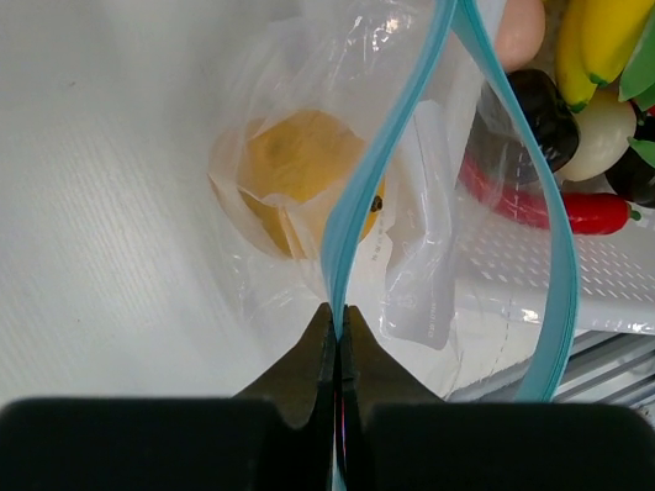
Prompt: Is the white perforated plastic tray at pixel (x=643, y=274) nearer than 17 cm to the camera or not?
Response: No.

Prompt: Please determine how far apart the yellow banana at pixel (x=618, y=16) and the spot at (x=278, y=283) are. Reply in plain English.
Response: 24.3 cm

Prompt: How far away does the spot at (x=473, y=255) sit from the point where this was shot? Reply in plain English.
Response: Approximately 27.2 cm.

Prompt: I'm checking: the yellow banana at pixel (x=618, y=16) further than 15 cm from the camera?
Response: Yes.

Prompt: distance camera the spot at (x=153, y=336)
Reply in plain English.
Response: The camera is 31.4 cm from the spot at (x=153, y=336).

